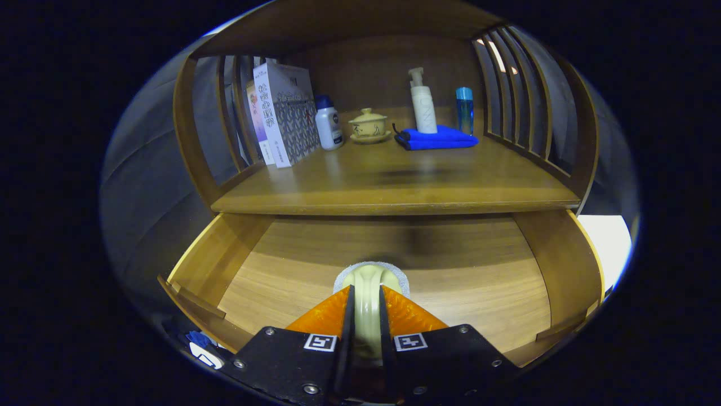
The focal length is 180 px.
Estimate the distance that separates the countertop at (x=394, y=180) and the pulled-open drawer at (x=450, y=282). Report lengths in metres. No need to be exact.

0.14 metres

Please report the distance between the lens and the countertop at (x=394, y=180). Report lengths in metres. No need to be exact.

0.18 metres

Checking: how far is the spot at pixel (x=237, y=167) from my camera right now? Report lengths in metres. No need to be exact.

0.26 metres

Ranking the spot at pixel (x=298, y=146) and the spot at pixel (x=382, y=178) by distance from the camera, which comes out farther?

The spot at pixel (x=298, y=146)

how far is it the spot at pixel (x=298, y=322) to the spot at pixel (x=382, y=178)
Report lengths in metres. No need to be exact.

0.17 metres

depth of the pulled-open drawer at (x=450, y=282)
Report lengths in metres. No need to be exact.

0.18 metres

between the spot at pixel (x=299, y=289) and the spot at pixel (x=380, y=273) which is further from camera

The spot at pixel (x=299, y=289)

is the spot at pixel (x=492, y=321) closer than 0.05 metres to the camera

No

